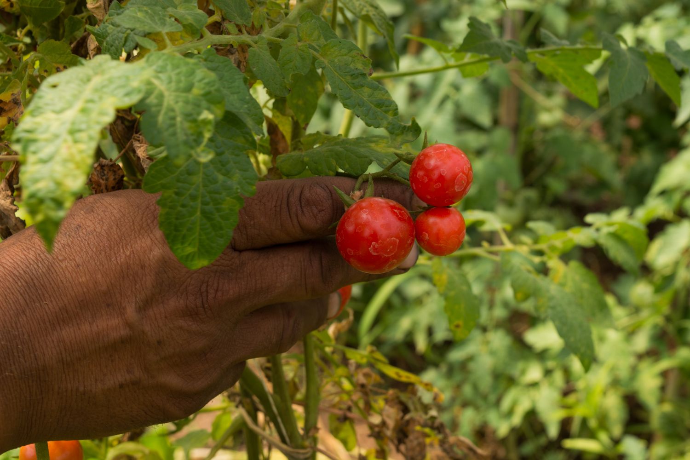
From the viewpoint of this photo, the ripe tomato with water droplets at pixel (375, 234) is 0.354m away.
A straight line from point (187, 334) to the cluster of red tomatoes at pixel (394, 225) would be 0.092m long.
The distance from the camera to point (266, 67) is 0.360m.
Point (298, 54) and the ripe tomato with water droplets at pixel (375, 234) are 0.073m apart.
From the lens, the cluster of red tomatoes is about 0.359m away.
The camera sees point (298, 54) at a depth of 0.366m.
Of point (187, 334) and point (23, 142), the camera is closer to point (23, 142).
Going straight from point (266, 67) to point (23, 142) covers 0.110m.
